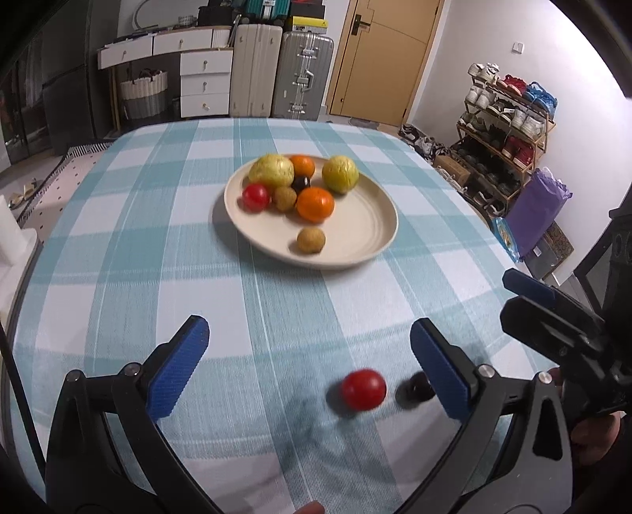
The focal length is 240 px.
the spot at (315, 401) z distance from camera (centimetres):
17.0
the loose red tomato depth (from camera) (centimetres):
15.7
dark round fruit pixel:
(415, 388)
